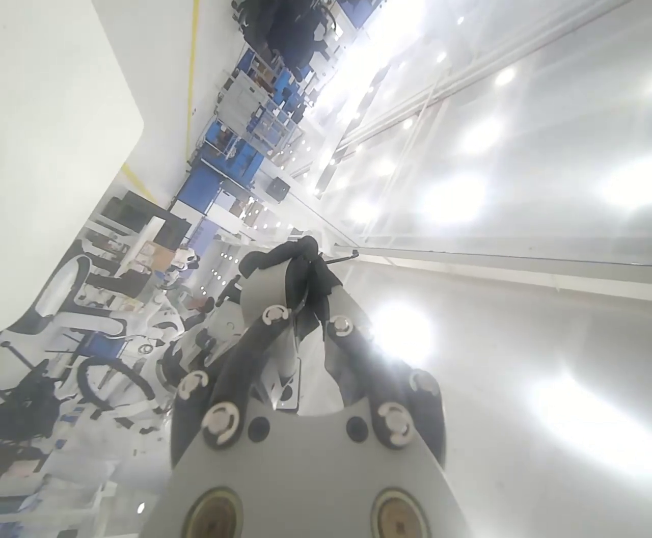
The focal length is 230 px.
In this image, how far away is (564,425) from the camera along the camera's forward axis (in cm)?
299.5

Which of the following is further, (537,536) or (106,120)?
(537,536)

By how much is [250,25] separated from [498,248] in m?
5.01

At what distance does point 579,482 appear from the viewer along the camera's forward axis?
2.78 meters

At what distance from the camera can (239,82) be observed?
461.6 centimetres

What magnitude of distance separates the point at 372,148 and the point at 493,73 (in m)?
2.75

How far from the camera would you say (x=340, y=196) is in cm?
681.3

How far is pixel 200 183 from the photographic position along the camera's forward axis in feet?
19.00

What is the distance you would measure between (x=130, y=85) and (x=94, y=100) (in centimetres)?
217.0

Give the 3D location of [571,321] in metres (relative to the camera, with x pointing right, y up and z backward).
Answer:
(3.598, -0.751, -3.170)

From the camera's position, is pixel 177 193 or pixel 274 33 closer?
pixel 274 33

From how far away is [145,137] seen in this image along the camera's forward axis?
262.5cm

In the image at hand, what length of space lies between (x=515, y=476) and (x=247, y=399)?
16.650 ft

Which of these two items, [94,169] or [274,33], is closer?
[94,169]

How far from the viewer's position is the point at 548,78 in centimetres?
364.1

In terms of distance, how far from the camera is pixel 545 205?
336.8cm

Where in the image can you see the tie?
(340, 260)

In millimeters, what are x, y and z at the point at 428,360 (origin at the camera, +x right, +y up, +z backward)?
(2176, -1771, -4302)
